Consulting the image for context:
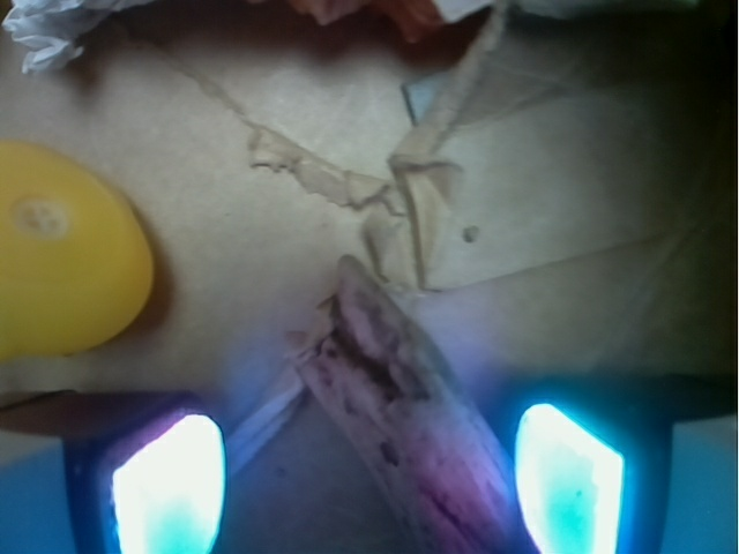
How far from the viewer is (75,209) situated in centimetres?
5.1

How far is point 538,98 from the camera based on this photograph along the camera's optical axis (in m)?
0.065

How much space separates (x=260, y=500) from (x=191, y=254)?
0.159 ft

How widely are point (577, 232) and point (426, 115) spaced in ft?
0.115

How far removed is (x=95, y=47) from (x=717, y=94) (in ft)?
0.384

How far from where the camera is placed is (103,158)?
0.216 ft

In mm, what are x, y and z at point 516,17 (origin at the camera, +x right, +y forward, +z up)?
(26, 56, 41)

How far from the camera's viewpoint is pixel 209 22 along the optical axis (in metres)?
0.064

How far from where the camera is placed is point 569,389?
71 millimetres

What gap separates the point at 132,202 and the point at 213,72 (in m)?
0.027

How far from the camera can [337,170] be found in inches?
2.69

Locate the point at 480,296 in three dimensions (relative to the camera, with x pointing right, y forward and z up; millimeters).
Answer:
(24, 71, -2)

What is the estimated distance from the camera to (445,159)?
0.218 feet

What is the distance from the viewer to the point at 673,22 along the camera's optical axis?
62mm

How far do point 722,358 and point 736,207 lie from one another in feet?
0.098

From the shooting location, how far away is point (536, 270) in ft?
0.229

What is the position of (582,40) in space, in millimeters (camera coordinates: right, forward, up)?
(41, 62, 42)
